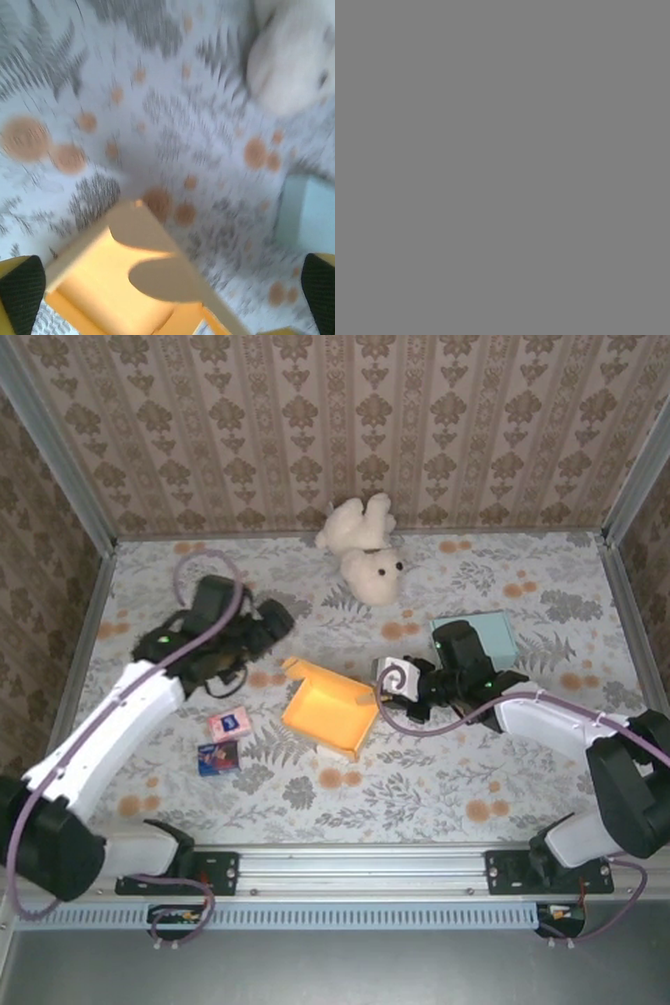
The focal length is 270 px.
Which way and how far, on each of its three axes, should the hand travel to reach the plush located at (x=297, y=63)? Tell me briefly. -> 14.2 centimeters to the right, 4.6 centimeters up and 25.1 centimeters forward in the hand's frame.
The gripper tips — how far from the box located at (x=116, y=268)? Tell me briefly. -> I estimate 19.9 centimeters.
